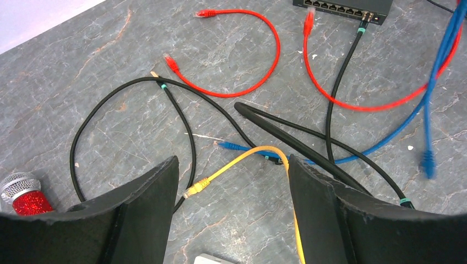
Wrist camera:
<question>Is the red plug at <170, 62> leftward or rightward of the gripper?</question>
<answer>left</answer>
<question>remaining TCP advance to the red plug at <170, 62>?</question>
<answer>roughly 29.3 cm</answer>
